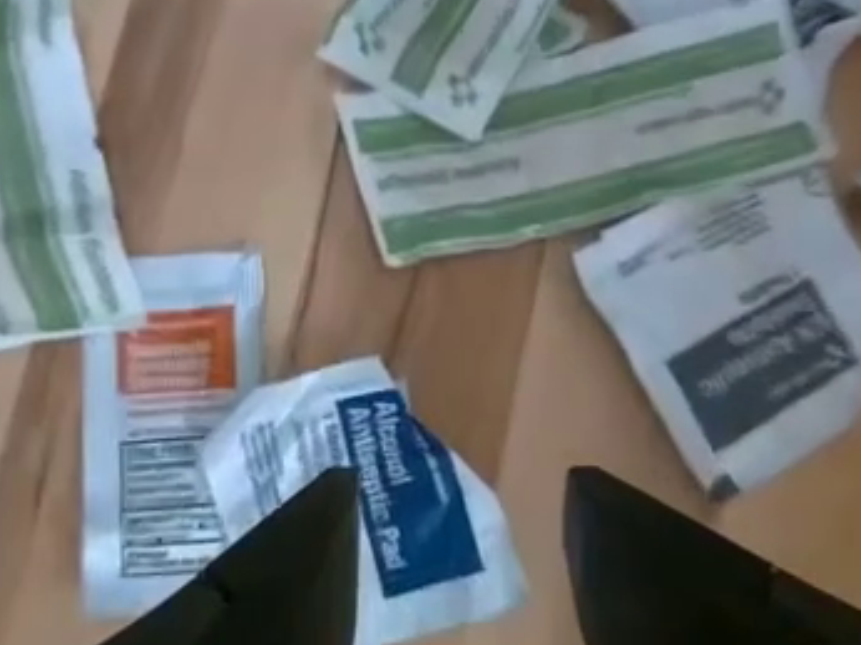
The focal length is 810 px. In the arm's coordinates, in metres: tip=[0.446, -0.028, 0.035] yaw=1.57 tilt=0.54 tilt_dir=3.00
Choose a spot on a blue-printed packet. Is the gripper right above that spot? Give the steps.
Blue-printed packet: at (322, 422)
Spot straight below the gripper: (439, 495)
Error right in the image ≈ -0.021 m
Error up in the image ≈ 0.013 m
Image right, in the arm's axes = (cos(yaw), sin(yaw)) = (cos(1.57), sin(1.57)) = (0.001, 1.000)
Image up, in the arm's axes = (-sin(yaw), cos(yaw)) = (-1.000, 0.001)
Move = error right × image right + error up × image up = -0.021 × (0.001, 1.000) + 0.013 × (-1.000, 0.001) = (-0.013, -0.021) m
New position = tip + move = (0.446, -0.028) + (-0.013, -0.021) = (0.433, -0.049) m
Length of the move = √((-0.013)² + (-0.021)²) = 0.025 m
Lined up (within 0.02 m)? 0.025 ≥ 0.02, so no
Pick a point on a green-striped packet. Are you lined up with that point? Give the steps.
Green-striped packet: at (643, 120)
Spot straight below the gripper: (439, 495)
Error right in the image ≈ 0.040 m
Error up in the image ≈ 0.071 m
Image right, in the arm's axes = (cos(yaw), sin(yaw)) = (cos(1.57), sin(1.57)) = (0.001, 1.000)
Image up, in the arm's axes = (-sin(yaw), cos(yaw)) = (-1.000, 0.001)
Move = error right × image right + error up × image up = 0.040 × (0.001, 1.000) + 0.071 × (-1.000, 0.001) = (-0.071, 0.040) m
New position = tip + move = (0.446, -0.028) + (-0.071, 0.040) = (0.375, 0.012) m
Length of the move = √((-0.071)² + 0.040²) = 0.081 m
Lined up (within 0.02 m)? 0.081 ≥ 0.02, so no
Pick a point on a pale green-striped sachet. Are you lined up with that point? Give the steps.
Pale green-striped sachet: at (434, 33)
Spot straight below the gripper: (439, 495)
Error right in the image ≈ -0.001 m
Error up in the image ≈ 0.088 m
Image right, in the arm's axes = (cos(yaw), sin(yaw)) = (cos(1.57), sin(1.57)) = (0.001, 1.000)
Image up, in the arm's axes = (-sin(yaw), cos(yaw)) = (-1.000, 0.001)
Move = error right × image right + error up × image up = -0.001 × (0.001, 1.000) + 0.088 × (-1.000, 0.001) = (-0.088, -0.001) m
New position = tip + move = (0.446, -0.028) + (-0.088, -0.001) = (0.358, -0.029) m
Length of the move = √((-0.088)² + (-0.001)²) = 0.088 m
Lined up (within 0.02 m)? 0.088 ≥ 0.02, so no
